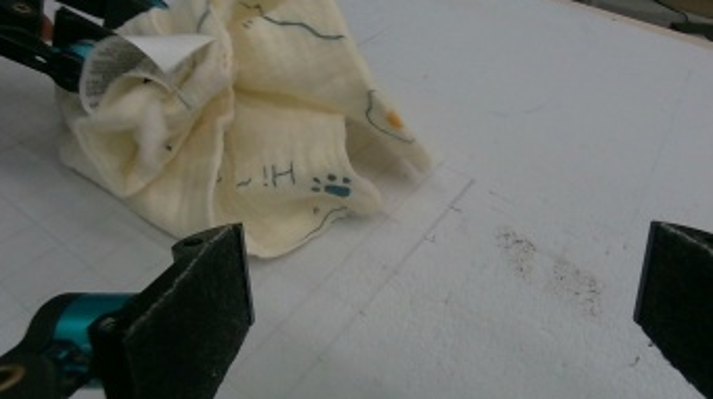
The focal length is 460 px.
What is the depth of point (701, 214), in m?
0.223
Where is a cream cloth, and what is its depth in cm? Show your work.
Pixel: (220, 151)
Edges: (119, 195), (358, 53)
Span in the image = √((358 − 119)² + (195 − 53)²) = 278 px
True span ≈ 11.5 cm
Depth = focal length × true span / span in the image = 460 × 11.5 / 278 = 19.0 cm
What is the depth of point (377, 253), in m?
0.192
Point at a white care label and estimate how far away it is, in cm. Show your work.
Pixel: (147, 57)
Edges: (80, 79), (203, 47)
Span in the image = √((203 − 80)² + (79 − 47)²) = 127 px
True span ≈ 4.9 cm
Depth = focal length × true span / span in the image = 460 × 4.9 / 127 = 17.7 cm
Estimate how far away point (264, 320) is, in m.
0.167
